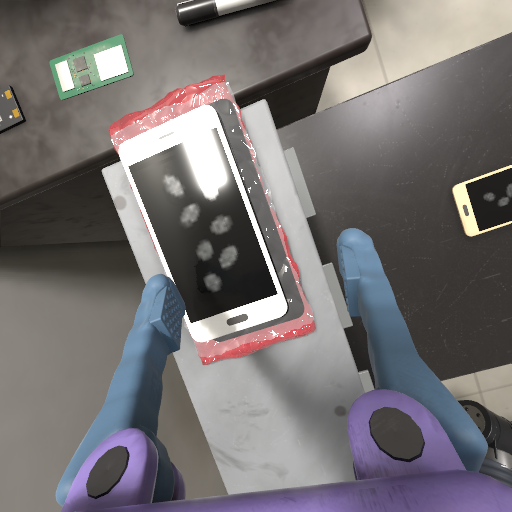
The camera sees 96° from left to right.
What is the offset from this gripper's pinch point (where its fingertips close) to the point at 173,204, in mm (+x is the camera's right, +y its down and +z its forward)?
(-59, -47, 31)

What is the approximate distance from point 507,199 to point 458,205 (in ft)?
0.203

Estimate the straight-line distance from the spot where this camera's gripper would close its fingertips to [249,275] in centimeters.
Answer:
3.1

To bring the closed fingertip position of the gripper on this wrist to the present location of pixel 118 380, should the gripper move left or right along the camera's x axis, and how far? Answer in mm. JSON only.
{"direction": "left", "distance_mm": 47}

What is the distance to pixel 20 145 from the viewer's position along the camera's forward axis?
327mm

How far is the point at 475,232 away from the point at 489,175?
79 millimetres

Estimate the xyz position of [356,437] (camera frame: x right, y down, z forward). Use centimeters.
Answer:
(2.0, 3.7, 4.7)

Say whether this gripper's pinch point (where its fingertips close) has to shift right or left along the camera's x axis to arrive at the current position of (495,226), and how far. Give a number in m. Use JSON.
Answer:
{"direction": "right", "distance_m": 0.337}

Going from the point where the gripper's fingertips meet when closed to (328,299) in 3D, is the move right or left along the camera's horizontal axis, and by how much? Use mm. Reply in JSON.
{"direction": "right", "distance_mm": 60}

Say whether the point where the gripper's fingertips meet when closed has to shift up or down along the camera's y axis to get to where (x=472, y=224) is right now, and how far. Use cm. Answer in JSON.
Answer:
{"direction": "up", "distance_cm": 5.5}

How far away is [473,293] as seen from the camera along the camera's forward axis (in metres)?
0.338

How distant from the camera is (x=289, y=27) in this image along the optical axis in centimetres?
28.0

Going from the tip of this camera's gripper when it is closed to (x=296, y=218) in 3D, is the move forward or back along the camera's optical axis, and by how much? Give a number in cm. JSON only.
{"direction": "forward", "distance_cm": 4.9}

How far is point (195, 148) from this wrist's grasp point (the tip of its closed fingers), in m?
0.098

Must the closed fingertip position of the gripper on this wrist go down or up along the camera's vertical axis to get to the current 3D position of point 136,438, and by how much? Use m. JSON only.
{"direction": "down", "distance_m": 0.036}

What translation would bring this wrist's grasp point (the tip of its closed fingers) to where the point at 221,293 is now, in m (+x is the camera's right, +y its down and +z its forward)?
(-0.025, 0.018, 0.034)

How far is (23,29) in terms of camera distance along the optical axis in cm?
31.0

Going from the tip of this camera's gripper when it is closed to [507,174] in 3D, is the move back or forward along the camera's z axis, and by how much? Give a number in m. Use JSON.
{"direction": "forward", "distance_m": 0.180}

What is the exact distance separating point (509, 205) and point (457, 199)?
6.8 cm

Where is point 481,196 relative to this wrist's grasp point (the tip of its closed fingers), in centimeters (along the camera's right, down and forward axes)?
(31.5, -9.3, 18.5)
